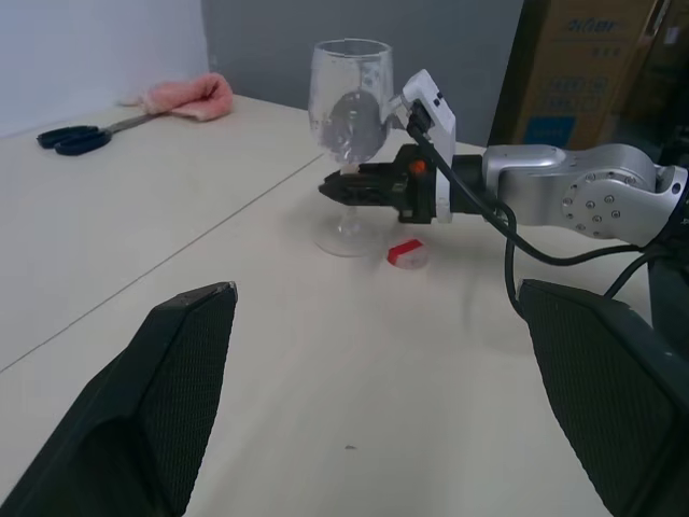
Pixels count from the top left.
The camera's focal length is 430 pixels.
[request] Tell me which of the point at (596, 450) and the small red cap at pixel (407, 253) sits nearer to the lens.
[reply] point at (596, 450)
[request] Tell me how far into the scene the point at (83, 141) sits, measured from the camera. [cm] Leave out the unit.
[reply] 54.0
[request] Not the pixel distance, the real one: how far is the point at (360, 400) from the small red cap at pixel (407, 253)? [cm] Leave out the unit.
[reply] 15.1
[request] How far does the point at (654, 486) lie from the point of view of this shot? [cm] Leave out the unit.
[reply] 6.2
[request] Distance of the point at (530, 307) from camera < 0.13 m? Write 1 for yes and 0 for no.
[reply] 1
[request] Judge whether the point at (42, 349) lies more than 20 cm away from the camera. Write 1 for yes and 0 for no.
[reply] 1
